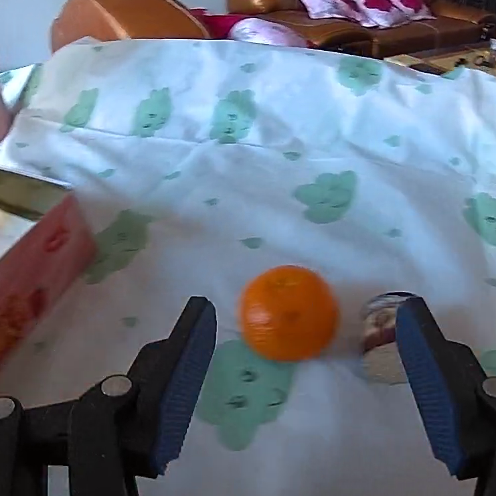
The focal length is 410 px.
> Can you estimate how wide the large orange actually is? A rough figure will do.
4 centimetres.
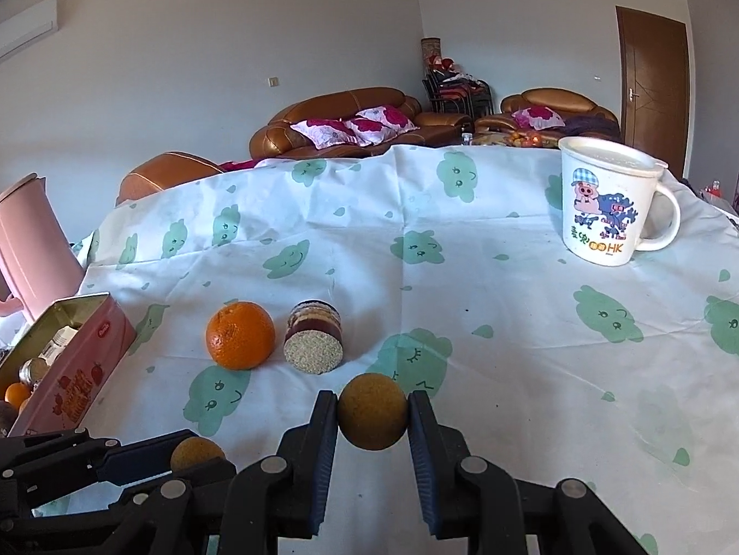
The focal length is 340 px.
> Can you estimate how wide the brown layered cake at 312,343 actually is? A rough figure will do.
3 centimetres.
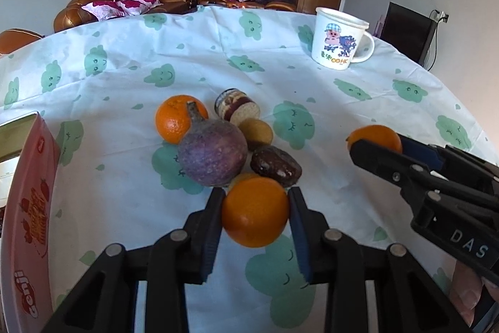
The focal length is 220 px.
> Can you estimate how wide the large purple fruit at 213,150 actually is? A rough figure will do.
4 centimetres.
